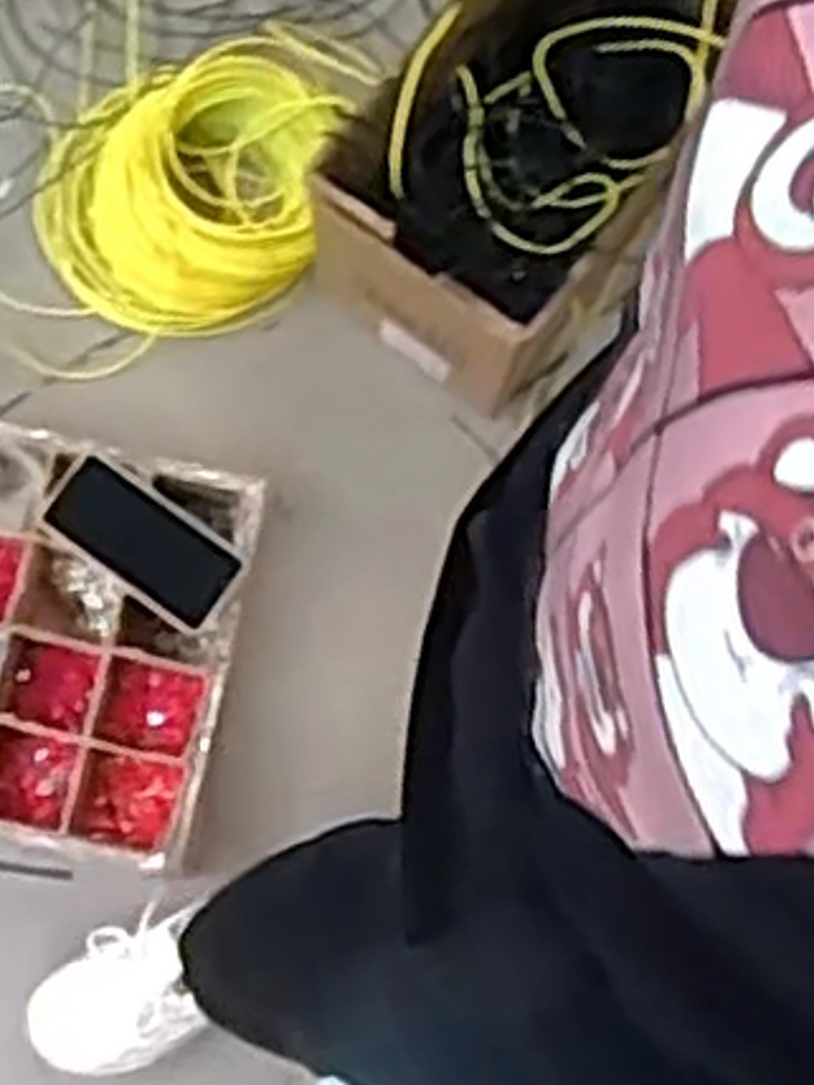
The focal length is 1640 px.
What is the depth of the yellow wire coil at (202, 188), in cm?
145.4
